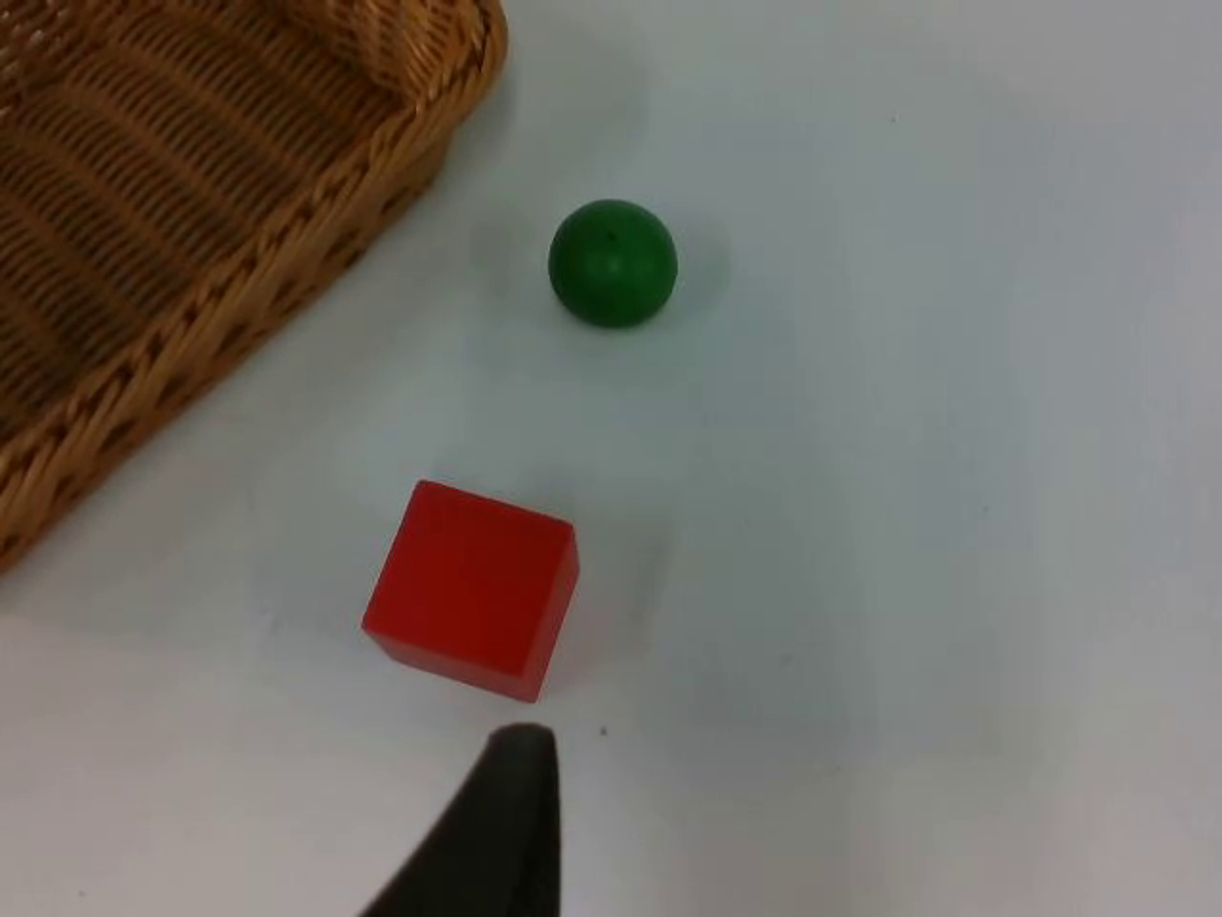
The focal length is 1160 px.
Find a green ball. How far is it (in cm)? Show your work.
Pixel: (613, 262)
Edge pixels: (548, 264), (676, 264)
Apparent span = 676 − 548 = 128 px
True span ≈ 4.4 cm
Distance = focal length × true span / apparent span = 1160 × 4.4 / 128 = 39.9 cm
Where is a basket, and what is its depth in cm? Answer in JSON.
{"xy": [210, 153], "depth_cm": 42.9}
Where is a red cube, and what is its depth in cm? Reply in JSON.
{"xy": [478, 581], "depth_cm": 33.8}
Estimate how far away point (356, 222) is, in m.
0.399
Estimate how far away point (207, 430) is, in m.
0.409
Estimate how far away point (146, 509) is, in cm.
39.9
